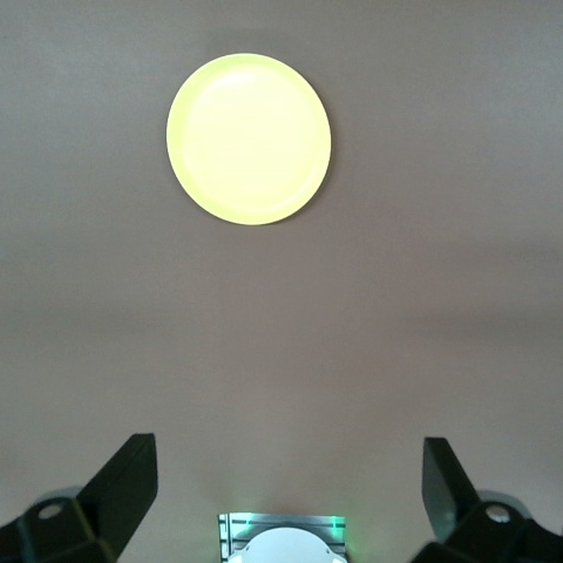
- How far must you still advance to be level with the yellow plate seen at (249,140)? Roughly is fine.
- about 38 centimetres
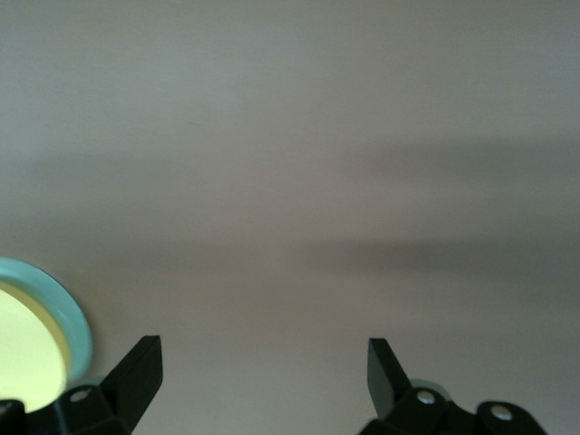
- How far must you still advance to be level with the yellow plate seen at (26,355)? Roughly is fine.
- about 20 centimetres
